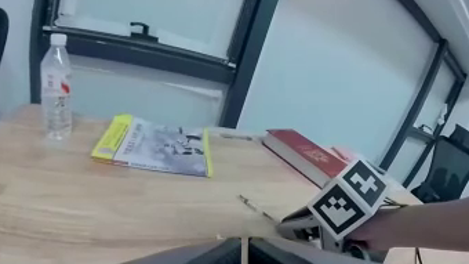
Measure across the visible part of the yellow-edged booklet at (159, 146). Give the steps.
True span ≈ 26.5 cm
Edges: (103, 136), (210, 156)
Span in pixels = √((210 - 103)² + (156 - 136)²) = 109 px
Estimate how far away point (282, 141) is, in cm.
66.4
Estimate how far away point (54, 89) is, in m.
0.34
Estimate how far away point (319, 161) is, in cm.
61.4
